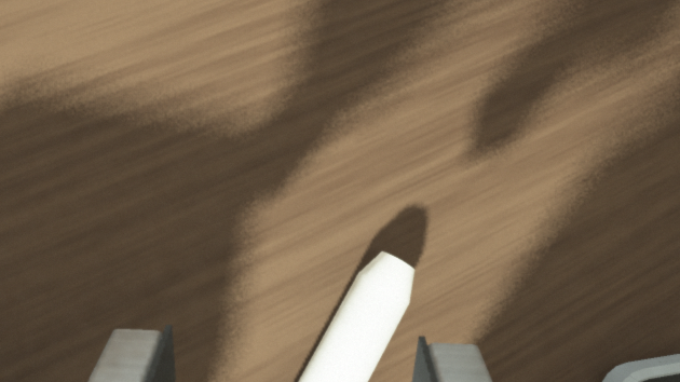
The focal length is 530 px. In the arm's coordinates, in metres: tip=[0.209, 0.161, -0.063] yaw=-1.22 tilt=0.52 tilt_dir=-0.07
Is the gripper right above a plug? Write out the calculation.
Plug: pixel (348, 353)
Going straight down, the gripper lands at: (262, 313)
Offset right in the picture: about 0.017 m
Offset up in the picture: about -0.006 m
Picture right, in the arm's axes = (cos(yaw), sin(yaw)) = (cos(-1.22), sin(-1.22)) = (0.344, -0.939)
Picture up, in the arm's axes = (-sin(yaw), cos(yaw)) = (0.939, 0.344)
Move = offset right * picture right + offset up * picture up = 0.017 * (0.344, -0.939) + (-0.006) * (0.939, 0.344) = (0.000, -0.018) m
New position = tip + move = (0.209, 0.161) + (0.000, -0.018) = (0.209, 0.143) m
Distance to move = sqrt(0.000^2 + (-0.018)^2) = 0.018 m
Lined up (within 0.02 m)? 0.018 < 0.02, so yes
